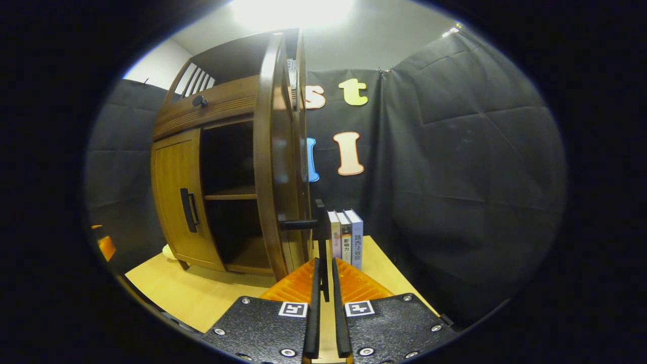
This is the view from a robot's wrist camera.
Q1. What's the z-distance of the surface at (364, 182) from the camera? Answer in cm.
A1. Approximately 100.7 centimetres.

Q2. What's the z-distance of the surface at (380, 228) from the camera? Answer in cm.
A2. Approximately 101.5 centimetres.

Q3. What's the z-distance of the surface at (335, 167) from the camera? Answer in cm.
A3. Approximately 100.2 centimetres.

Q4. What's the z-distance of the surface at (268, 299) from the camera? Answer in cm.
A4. Approximately 6.9 centimetres.

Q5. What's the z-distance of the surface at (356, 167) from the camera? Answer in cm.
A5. Approximately 99.5 centimetres.

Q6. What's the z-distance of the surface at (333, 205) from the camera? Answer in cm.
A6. Approximately 103.0 centimetres.

